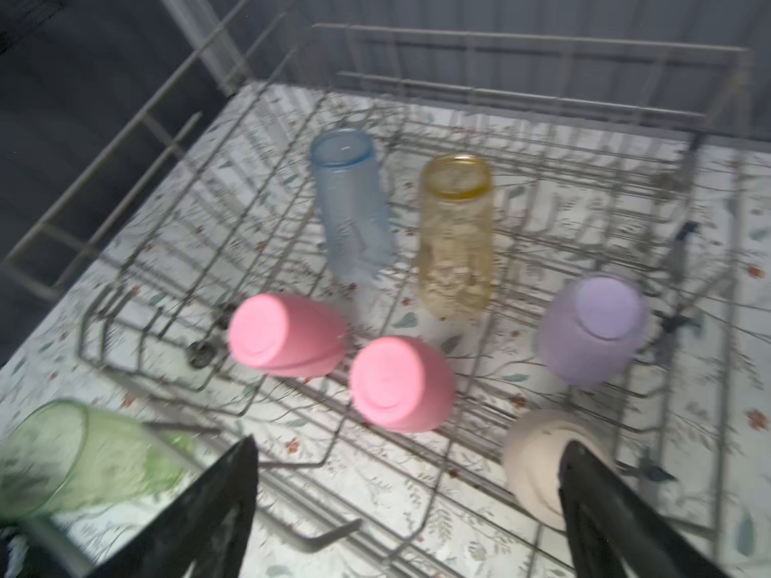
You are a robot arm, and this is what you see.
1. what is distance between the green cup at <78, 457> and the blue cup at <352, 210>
Approx. 0.297 m.
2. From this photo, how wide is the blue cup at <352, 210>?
Approx. 0.069 m.
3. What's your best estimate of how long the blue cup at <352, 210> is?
Approx. 0.157 m.
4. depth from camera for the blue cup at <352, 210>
Approx. 0.353 m.
